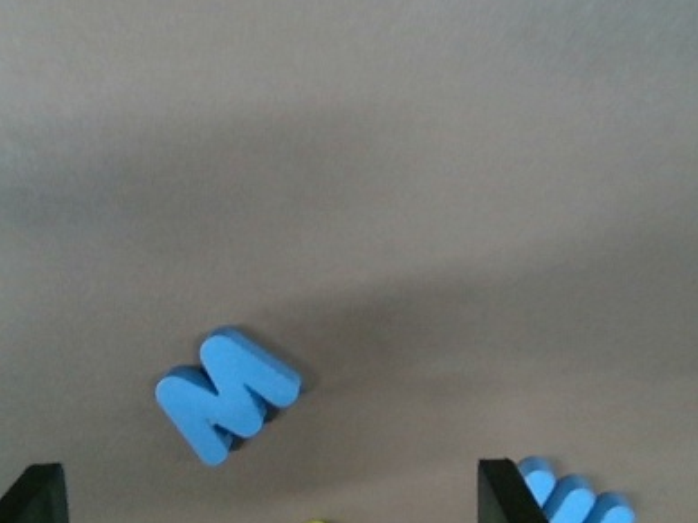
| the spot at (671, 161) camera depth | 7.8 in |
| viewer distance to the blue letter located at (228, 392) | 8.3 in |
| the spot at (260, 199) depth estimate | 7.9 in |
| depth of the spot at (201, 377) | 8.4 in |
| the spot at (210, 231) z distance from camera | 8.0 in |
